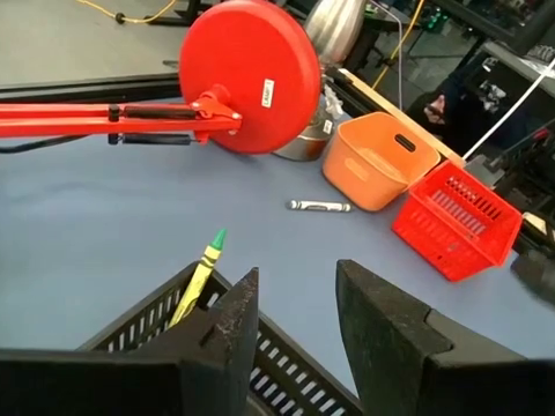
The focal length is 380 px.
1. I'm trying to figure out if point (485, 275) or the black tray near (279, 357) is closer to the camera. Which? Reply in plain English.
The black tray near (279, 357) is closer.
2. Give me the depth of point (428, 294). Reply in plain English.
About 15 inches.
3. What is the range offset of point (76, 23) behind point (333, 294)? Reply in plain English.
Roughly 69 inches farther from the camera.
